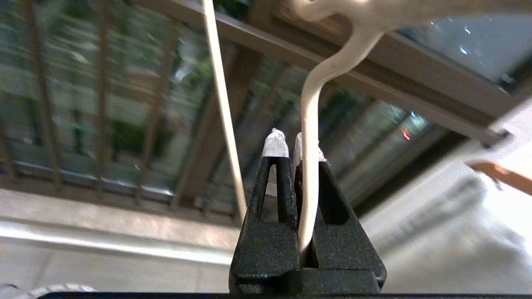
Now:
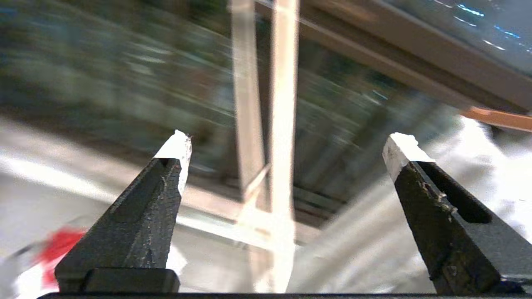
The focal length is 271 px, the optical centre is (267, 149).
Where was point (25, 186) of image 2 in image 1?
out of view
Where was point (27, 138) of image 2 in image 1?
out of view
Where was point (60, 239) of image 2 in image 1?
out of view
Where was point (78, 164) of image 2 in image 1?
out of view
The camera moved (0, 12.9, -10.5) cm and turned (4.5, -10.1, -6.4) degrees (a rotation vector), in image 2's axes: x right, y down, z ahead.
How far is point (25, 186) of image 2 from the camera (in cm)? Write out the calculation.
Match in image 1: out of view, so can't triangulate
Estimated depth ≈ 125.3 cm
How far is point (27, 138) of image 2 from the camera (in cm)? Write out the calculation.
Match in image 1: out of view, so can't triangulate
Estimated depth ≈ 113.9 cm
